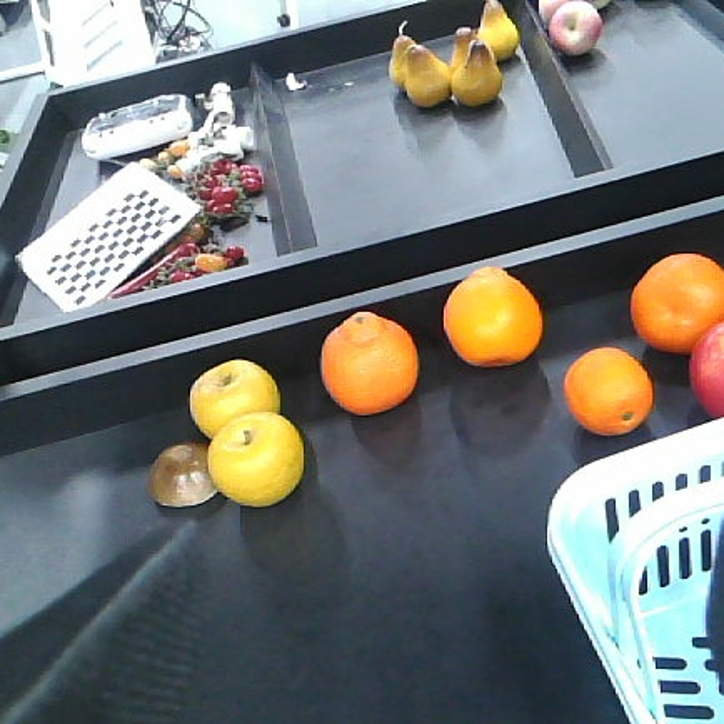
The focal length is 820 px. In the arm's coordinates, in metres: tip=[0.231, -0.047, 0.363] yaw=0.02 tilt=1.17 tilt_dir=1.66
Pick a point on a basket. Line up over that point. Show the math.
Basket: at (634, 521)
Spot straight below the gripper: below the image
Gap right in the image ≈ 0.047 m
Gap up in the image ≈ 0.147 m
Image right, in the arm's axes = (cos(yaw), sin(yaw)) = (cos(0.02), sin(0.02)) = (1.000, 0.020)
Image up, in the arm's axes = (-sin(yaw), cos(yaw)) = (-0.020, 1.000)
Move = gap right · image right + gap up · image up = 0.047 · (1.000, 0.020) + 0.147 · (-0.020, 1.000) = (0.044, 0.148) m
Target = tip + move = (0.231, -0.047) + (0.044, 0.148) = (0.275, 0.101) m
Length of the move = √(0.044² + 0.148²) = 0.154 m
Lined up to begin with (within 0.02 m)? 0.154 ≥ 0.02, so no
